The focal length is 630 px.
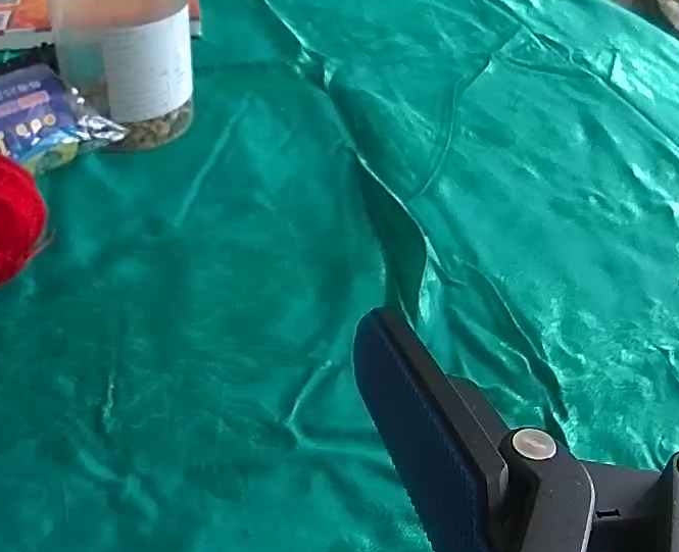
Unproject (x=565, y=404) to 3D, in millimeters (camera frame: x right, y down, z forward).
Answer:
(94, 54, 244)

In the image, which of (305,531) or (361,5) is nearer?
(305,531)

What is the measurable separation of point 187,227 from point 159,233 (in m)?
0.014

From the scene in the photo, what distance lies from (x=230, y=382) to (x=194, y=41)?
13.18 inches

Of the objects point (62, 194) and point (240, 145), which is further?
point (240, 145)

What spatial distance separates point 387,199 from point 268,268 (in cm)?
7.7

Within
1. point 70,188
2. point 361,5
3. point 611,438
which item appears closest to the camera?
point 611,438

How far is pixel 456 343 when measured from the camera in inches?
10.44

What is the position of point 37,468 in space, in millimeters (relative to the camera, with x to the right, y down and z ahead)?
(-98, 71, 194)

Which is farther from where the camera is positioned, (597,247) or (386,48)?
(386,48)

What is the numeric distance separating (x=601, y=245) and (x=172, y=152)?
249 millimetres

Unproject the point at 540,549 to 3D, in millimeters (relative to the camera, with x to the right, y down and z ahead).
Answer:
(26, 32, 67)

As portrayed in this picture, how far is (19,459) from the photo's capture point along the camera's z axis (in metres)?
0.195

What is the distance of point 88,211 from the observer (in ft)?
0.986

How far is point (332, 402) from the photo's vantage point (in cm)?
23.6

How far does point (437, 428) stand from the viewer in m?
0.091

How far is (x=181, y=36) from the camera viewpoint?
1.070 ft

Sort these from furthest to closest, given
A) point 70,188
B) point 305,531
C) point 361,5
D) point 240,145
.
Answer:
point 361,5
point 240,145
point 70,188
point 305,531

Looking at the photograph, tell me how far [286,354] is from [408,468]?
15.3cm

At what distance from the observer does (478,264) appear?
303 millimetres

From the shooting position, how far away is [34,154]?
0.291m

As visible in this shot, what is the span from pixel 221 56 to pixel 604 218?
30.0 centimetres

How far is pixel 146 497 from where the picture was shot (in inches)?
7.72
